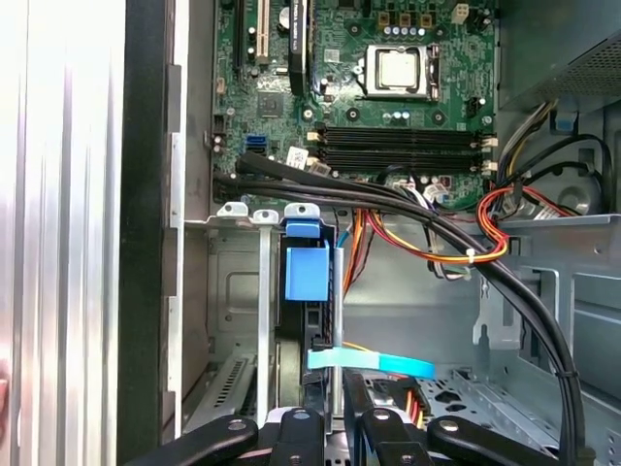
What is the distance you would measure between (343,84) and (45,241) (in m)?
0.299

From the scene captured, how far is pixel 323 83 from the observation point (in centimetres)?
32.3

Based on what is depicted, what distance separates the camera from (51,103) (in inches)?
13.43

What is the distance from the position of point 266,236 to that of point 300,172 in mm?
82

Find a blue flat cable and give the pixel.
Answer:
(374, 362)

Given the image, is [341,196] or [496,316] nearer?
[341,196]

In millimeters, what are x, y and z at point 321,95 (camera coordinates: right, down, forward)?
(9, -122, 331)

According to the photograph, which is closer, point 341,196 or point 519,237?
point 341,196

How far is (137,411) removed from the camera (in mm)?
170

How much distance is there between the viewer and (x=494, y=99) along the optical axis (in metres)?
0.347

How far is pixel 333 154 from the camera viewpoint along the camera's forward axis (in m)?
0.326

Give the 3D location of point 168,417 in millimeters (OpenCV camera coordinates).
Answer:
(-66, 84, 177)

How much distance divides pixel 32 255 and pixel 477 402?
39.5cm

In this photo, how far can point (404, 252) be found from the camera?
13.89 inches

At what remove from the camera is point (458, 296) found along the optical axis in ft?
1.156

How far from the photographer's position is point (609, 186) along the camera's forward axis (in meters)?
0.337

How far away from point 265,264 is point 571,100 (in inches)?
11.96
